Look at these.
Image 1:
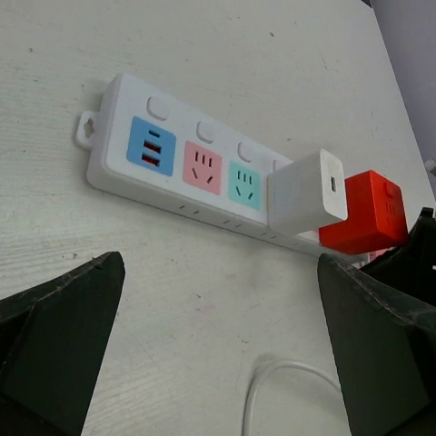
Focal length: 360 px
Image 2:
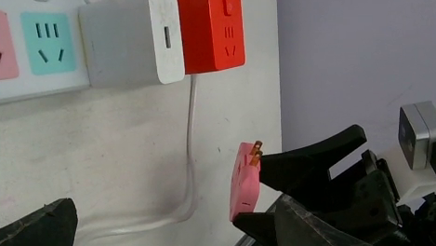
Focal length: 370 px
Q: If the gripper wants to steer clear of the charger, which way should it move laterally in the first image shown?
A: left
